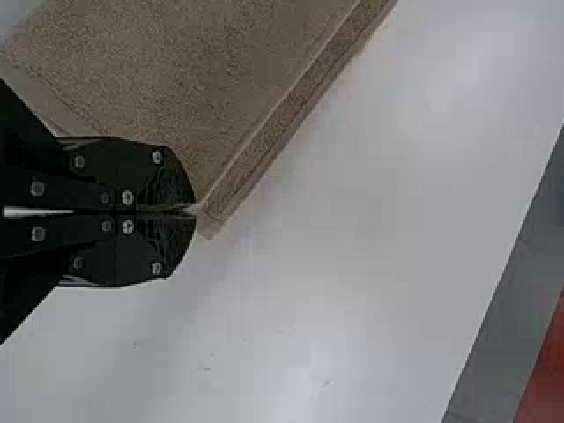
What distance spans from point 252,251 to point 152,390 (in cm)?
12.2

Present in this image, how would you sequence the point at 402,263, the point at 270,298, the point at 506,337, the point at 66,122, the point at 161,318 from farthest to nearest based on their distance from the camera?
the point at 506,337 > the point at 402,263 > the point at 270,298 > the point at 161,318 > the point at 66,122

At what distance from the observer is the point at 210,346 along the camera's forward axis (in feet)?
0.982

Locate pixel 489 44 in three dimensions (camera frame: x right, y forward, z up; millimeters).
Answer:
(217, 378, 175)

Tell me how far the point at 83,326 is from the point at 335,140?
0.757 ft

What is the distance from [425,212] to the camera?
36.4cm

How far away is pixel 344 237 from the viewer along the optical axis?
334 mm

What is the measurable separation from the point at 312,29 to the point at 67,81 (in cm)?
16.0

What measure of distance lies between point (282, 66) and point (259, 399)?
0.854 feet

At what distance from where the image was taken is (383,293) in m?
0.354

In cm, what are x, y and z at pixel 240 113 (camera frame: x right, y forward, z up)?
(-2.7, 25.7, 6.5)

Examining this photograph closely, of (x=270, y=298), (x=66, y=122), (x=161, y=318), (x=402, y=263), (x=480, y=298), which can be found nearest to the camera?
(x=66, y=122)

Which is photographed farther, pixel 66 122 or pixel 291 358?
pixel 291 358

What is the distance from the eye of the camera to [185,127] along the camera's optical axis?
0.250 metres

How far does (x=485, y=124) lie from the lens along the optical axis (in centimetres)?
38.4

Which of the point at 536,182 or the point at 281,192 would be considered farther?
the point at 536,182

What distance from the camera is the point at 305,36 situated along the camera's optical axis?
269mm

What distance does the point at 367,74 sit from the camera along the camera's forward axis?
32.9cm

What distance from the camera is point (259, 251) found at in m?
0.307

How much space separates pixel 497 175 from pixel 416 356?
21.4cm

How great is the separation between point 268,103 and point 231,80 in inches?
1.10

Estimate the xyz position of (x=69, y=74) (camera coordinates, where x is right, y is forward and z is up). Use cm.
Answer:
(-12.5, 24.0, 8.1)
